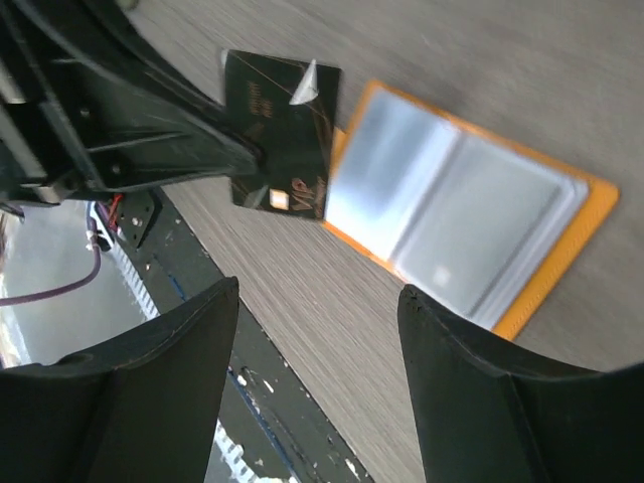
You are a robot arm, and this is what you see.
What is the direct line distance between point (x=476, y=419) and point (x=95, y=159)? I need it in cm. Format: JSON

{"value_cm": 19.1}

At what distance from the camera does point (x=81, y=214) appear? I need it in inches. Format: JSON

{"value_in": 21.7}

